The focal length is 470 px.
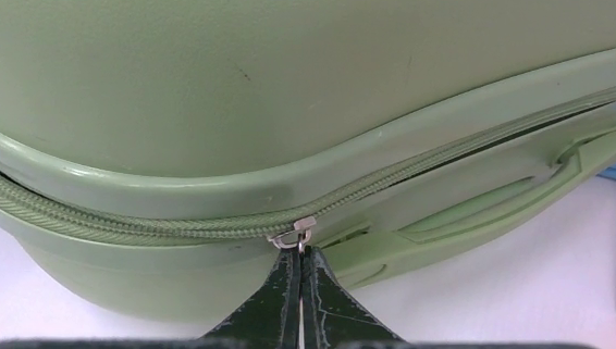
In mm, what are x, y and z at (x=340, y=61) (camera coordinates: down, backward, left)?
(-26, -111, -7)

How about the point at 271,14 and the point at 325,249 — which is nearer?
the point at 271,14

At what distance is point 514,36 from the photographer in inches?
5.61

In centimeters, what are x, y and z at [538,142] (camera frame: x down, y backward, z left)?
(-1.4, -20.9, -10.2)

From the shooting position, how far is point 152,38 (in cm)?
9.5

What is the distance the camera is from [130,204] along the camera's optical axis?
12.4 cm

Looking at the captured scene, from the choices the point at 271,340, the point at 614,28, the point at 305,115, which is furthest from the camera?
the point at 614,28

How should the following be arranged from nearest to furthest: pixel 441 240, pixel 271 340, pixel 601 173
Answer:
pixel 271 340
pixel 441 240
pixel 601 173

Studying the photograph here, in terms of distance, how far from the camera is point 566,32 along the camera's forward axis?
157 mm

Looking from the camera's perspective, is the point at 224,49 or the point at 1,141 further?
the point at 1,141

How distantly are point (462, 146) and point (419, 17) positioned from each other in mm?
66

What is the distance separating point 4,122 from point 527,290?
10.75 inches

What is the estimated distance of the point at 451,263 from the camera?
0.917ft

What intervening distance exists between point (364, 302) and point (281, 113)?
169 millimetres

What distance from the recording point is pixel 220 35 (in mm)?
97

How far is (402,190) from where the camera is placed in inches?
6.77

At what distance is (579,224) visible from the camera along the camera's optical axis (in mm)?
316

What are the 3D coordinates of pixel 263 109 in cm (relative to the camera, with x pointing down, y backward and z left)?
(-1.5, -11.1, 1.0)

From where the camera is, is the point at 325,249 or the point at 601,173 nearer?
the point at 325,249

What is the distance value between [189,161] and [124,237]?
3.5 cm

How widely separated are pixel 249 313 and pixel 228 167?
1.71 inches

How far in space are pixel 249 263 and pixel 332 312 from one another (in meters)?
0.075

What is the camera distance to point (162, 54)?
3.82 inches
